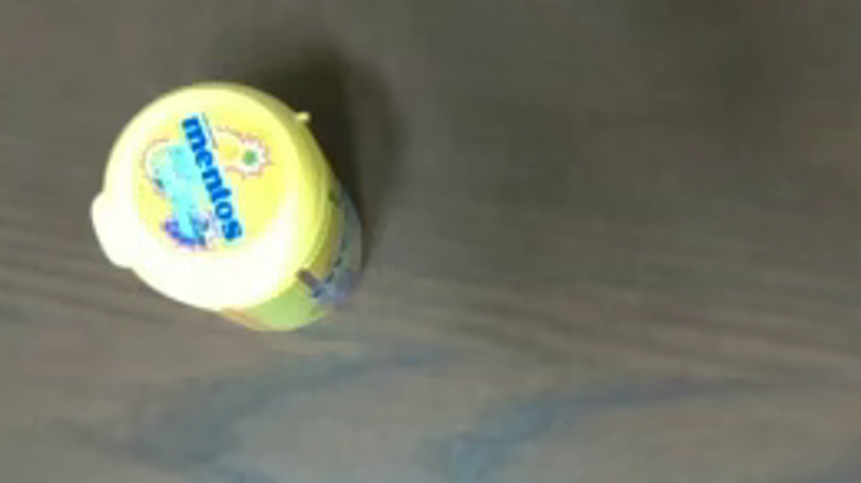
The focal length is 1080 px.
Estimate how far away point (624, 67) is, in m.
0.356
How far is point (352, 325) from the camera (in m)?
0.351
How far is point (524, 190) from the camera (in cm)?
35.3
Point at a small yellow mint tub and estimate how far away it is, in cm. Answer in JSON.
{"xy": [226, 219], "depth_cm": 26.1}
